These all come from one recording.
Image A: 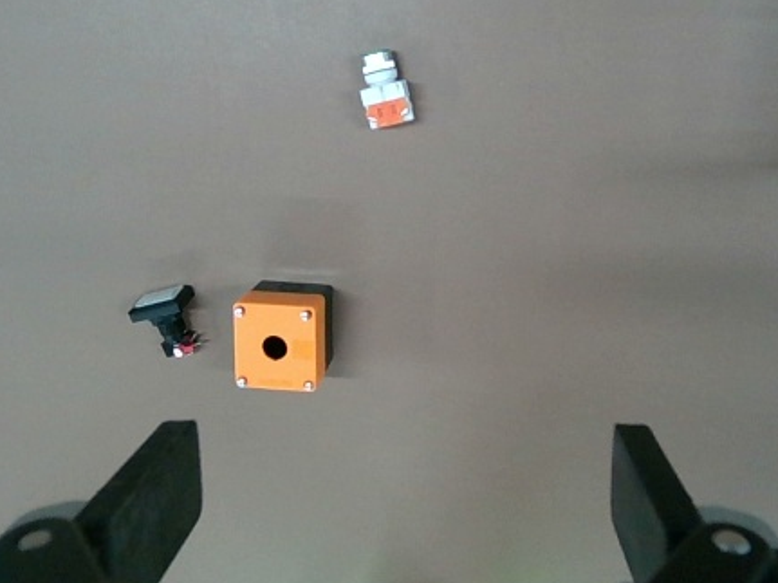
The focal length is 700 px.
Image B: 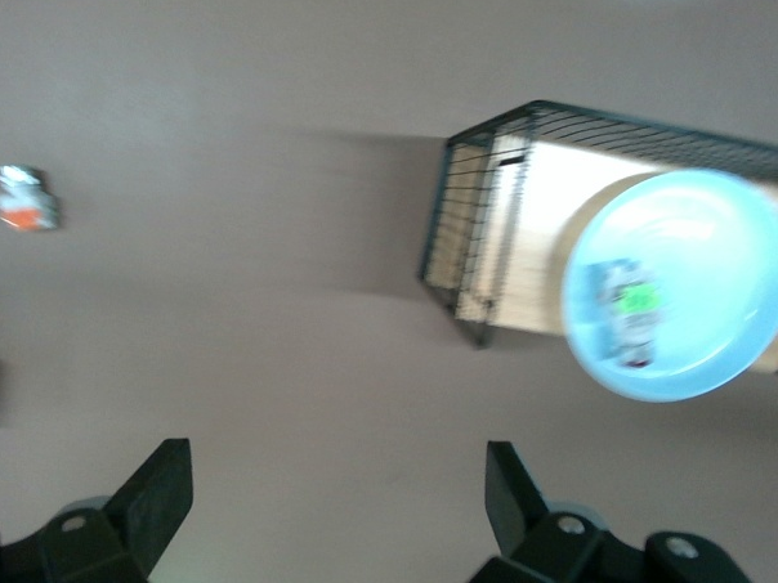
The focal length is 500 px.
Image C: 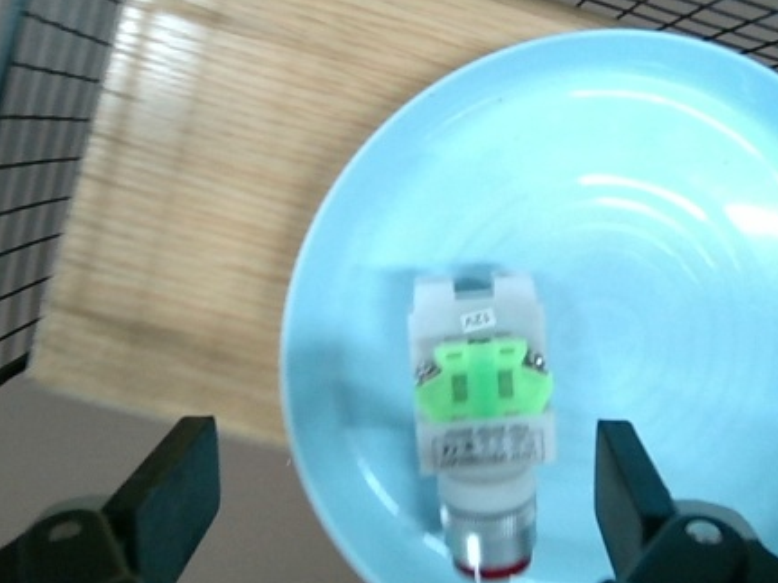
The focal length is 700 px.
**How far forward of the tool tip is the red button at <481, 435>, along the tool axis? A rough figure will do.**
About 2 cm, forward only.

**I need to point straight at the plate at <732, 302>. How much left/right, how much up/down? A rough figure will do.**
10 cm right and 3 cm up should do it.

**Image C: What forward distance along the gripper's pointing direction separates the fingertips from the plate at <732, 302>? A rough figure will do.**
Close to 5 cm.

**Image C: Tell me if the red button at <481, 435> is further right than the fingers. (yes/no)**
Yes

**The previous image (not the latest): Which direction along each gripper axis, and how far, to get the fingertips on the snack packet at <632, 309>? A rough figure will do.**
The move is 21 cm right, 2 cm up and 22 cm forward.

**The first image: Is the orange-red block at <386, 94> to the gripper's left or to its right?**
The orange-red block at <386, 94>? left.

